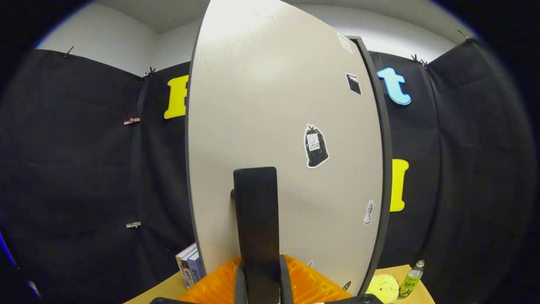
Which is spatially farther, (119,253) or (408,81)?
(408,81)

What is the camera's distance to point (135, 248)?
0.730 metres

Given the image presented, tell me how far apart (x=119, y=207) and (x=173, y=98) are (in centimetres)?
74.6

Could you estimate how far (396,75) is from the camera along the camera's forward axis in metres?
0.831

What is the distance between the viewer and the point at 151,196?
0.885 m

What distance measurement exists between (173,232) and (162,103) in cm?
85.0

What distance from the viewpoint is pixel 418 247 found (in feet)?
2.427

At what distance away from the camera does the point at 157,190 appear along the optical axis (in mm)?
897

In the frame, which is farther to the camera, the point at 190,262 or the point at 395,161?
the point at 395,161

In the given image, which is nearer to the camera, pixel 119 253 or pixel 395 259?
pixel 119 253

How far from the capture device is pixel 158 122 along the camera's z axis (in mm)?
953

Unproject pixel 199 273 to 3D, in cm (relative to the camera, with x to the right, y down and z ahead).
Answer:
(-23.7, 45.6, 47.6)

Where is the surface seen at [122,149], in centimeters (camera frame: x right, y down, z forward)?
(-82.1, -5.3, 83.2)

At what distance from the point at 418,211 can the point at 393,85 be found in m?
0.808

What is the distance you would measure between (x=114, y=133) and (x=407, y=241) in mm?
1806

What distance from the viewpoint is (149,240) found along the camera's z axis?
2.694 feet

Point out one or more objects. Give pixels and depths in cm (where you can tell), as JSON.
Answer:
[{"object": "small green bottle", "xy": [411, 279]}, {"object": "shoe cabinet door", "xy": [283, 134]}, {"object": "yellow-green plush toy", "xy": [384, 288], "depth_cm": 42.8}, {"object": "tall black handle", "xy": [256, 233]}]

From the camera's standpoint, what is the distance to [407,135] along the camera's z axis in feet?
2.649
